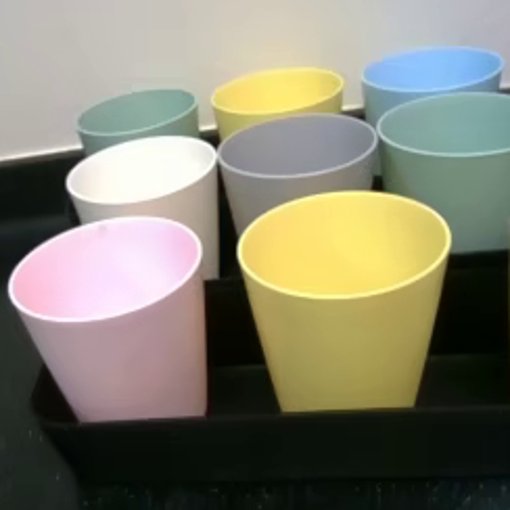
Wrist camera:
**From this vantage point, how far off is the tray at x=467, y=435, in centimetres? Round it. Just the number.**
25

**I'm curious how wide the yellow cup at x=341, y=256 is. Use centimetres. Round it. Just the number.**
7

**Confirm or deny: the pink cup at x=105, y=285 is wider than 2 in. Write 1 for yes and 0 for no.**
1

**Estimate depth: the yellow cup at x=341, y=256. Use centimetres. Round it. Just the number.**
29

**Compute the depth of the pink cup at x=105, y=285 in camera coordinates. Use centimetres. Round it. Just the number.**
31

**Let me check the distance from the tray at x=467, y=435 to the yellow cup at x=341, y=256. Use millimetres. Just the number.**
90

